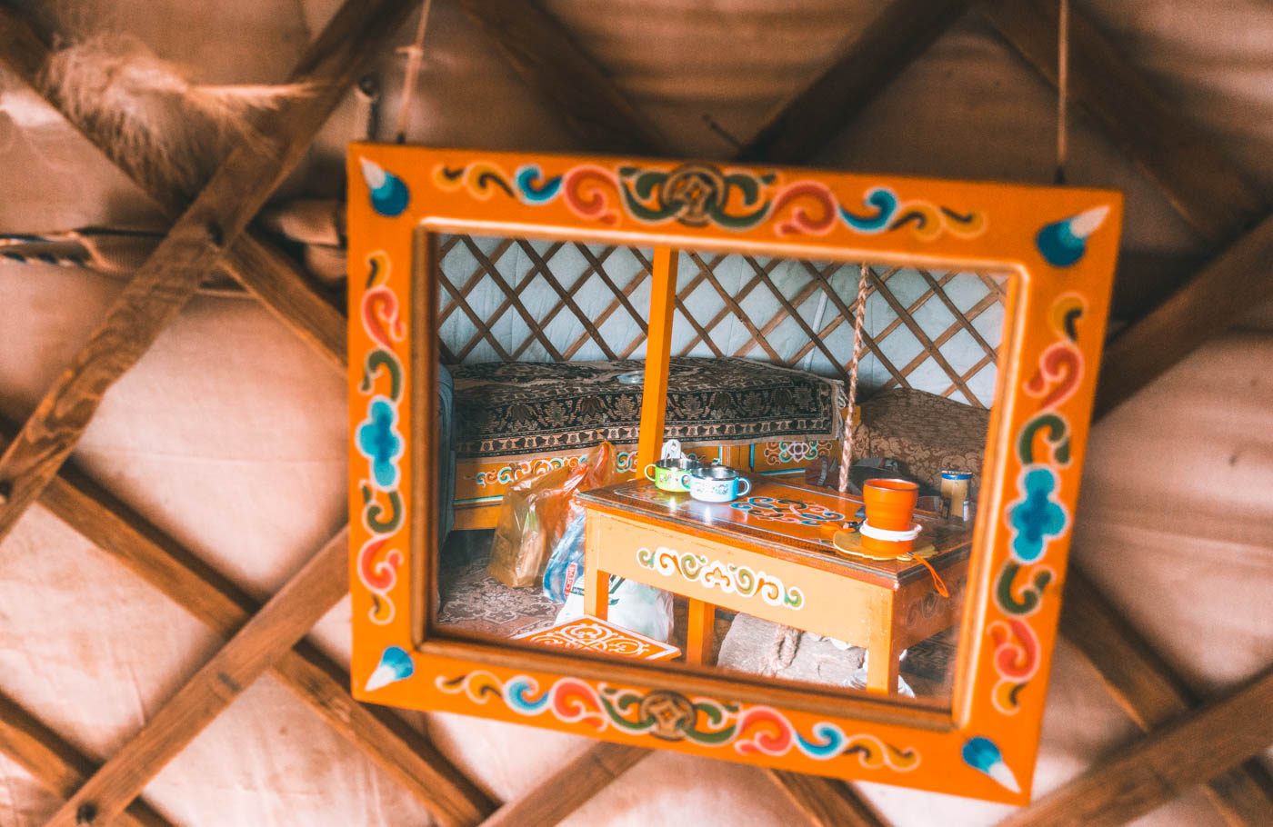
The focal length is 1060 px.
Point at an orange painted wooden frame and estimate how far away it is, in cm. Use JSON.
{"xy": [782, 226], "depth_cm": 65.0}
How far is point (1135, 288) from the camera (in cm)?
69.4
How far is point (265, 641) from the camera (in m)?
0.830
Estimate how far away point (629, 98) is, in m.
0.719
